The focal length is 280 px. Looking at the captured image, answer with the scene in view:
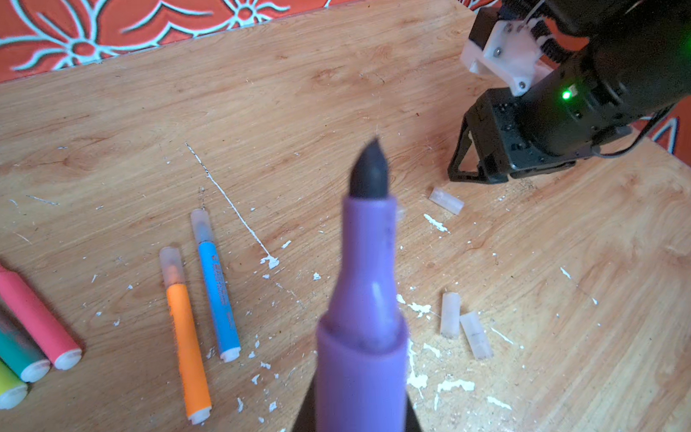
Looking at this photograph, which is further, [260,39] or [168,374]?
[260,39]

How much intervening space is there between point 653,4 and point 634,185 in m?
0.308

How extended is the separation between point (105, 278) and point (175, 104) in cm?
21.2

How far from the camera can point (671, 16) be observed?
138 mm

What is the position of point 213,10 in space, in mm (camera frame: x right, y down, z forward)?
(-207, -302, 448)

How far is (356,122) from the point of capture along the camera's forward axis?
37.3cm

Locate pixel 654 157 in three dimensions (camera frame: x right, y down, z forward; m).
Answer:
(0.432, -0.076, 0.388)

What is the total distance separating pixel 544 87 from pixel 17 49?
59.1cm

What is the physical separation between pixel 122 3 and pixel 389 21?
1.320 feet

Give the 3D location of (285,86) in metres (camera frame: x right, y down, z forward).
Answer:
(-0.082, -0.168, 0.394)

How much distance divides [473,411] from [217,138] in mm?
362

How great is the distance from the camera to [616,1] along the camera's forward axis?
0.476ft

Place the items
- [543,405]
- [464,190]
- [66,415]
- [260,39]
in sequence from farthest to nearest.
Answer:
[260,39] → [464,190] → [543,405] → [66,415]

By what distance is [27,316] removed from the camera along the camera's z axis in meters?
0.220

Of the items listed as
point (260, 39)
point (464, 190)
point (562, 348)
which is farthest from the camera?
point (260, 39)

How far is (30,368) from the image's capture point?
20.5 cm

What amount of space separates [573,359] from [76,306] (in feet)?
1.401

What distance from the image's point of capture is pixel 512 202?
33.0 cm

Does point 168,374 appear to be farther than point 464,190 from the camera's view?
No

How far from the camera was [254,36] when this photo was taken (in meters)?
0.445

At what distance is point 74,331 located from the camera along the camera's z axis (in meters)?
0.230

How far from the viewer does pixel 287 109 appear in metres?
0.373

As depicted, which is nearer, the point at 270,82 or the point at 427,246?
the point at 427,246
